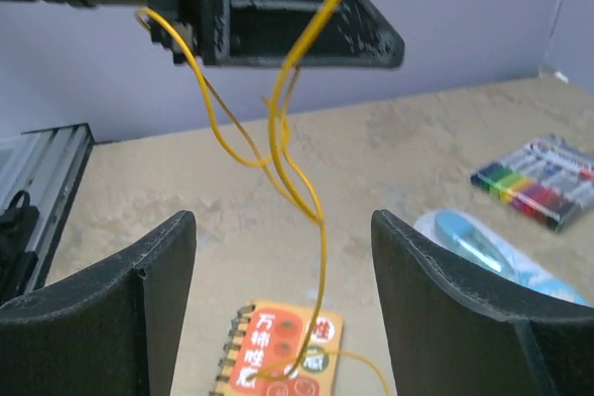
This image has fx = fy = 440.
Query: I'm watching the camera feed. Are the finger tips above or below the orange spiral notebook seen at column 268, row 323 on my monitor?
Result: Above.
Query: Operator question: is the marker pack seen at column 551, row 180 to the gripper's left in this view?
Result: No.
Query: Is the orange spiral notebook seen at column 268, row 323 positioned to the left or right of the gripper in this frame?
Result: Left.
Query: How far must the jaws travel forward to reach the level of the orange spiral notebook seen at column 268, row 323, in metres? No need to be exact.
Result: Approx. 0.04 m.
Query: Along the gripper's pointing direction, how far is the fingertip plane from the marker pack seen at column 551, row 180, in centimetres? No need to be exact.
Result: Approx. 20 cm.
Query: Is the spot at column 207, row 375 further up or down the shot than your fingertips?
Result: Down.
